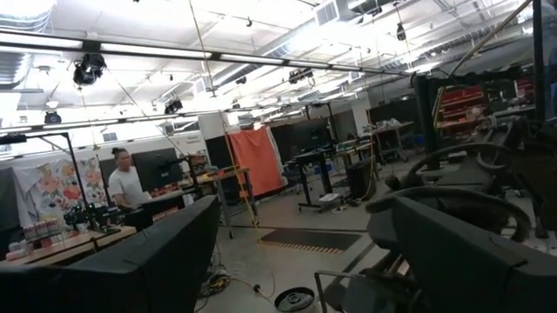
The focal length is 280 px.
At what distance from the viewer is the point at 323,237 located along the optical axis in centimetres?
349.1

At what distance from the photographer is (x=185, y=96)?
557.9 cm

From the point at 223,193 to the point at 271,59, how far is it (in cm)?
235.4

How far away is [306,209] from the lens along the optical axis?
4.955m

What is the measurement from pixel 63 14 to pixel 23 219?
93.67 inches

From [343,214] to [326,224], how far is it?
1.381ft

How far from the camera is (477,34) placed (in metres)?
5.186

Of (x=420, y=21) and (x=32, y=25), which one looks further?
(x=420, y=21)

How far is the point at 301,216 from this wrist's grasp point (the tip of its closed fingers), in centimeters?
453.7

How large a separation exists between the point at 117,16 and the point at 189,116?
2.381m

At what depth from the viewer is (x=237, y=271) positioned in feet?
10.130

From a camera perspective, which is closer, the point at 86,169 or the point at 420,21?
the point at 86,169

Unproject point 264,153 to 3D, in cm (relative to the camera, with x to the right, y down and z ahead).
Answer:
(-33.7, -11.4, 565.3)

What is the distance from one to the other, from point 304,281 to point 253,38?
3.686 m

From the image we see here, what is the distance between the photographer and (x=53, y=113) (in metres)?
4.502

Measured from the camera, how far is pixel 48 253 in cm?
222.9

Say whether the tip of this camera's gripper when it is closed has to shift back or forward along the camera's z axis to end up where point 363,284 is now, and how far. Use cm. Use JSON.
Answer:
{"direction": "forward", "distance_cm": 14.4}

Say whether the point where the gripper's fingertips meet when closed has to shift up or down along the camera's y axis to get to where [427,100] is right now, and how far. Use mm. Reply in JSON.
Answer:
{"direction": "up", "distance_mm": 262}

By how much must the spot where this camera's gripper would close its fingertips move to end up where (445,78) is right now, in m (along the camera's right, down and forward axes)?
(0.643, -0.340, 1.003)

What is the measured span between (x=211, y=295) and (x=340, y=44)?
4.880 metres

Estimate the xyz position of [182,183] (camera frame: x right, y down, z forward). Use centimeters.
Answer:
(-122.8, 30.8, 350.5)

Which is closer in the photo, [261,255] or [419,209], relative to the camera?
[419,209]

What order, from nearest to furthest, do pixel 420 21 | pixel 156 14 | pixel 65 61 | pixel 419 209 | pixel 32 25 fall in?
pixel 419 209 < pixel 32 25 < pixel 156 14 < pixel 65 61 < pixel 420 21

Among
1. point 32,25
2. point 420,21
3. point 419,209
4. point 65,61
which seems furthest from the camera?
point 420,21

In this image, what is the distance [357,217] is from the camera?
12.780 feet

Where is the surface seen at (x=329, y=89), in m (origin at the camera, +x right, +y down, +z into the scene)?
(1.000, -1.448, 5.823)

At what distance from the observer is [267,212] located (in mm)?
5269
